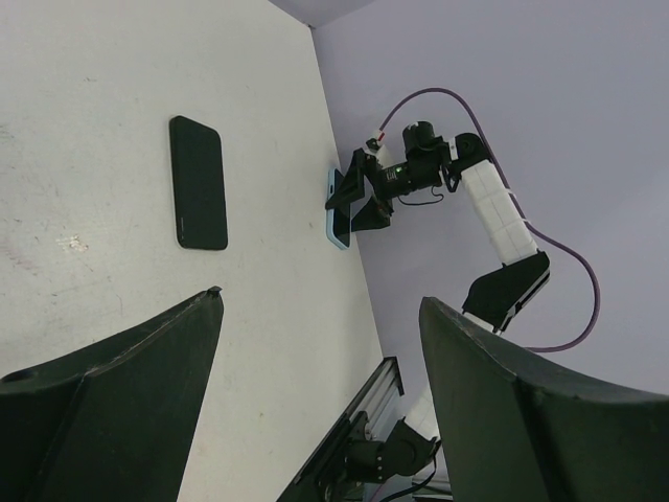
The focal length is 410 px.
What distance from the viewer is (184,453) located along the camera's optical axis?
0.117m

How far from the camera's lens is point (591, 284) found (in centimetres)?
74.4

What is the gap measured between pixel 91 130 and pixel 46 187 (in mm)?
71

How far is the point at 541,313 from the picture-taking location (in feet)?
2.578

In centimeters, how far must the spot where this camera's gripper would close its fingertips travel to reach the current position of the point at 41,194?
28.0

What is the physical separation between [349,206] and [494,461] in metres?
0.741

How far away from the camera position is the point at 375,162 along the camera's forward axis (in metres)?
0.745

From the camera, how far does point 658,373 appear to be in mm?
726

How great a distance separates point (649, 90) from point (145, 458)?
0.861 metres

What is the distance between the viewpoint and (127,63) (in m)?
0.403

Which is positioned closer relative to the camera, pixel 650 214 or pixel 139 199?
pixel 139 199

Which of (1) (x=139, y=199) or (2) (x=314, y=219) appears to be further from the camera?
(2) (x=314, y=219)

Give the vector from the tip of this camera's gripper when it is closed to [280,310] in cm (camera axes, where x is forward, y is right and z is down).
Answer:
(42.3, -6.7, 5.8)

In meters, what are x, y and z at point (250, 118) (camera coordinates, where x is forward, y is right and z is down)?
(0.579, -0.116, -0.193)

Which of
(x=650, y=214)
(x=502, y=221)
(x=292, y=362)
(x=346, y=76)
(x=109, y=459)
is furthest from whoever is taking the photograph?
(x=346, y=76)

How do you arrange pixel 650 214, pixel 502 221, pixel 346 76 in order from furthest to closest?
1. pixel 346 76
2. pixel 650 214
3. pixel 502 221

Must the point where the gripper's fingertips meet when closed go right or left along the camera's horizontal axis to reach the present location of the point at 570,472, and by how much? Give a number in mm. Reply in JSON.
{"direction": "right", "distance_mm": 39}

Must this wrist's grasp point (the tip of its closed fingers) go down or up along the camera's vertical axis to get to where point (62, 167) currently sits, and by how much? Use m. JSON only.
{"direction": "up", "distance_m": 0.088}

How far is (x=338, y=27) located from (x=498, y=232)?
21.45 inches

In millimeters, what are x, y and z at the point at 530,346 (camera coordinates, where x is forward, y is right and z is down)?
(804, 390, 179)

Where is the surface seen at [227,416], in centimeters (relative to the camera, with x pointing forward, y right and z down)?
(45.0, -11.5, 17.7)

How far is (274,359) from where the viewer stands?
542 millimetres

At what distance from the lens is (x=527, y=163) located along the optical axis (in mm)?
750

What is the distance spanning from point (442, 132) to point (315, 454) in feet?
2.019

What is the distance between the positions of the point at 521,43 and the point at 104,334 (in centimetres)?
78.5

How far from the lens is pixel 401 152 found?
2.739ft

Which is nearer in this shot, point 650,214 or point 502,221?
point 502,221
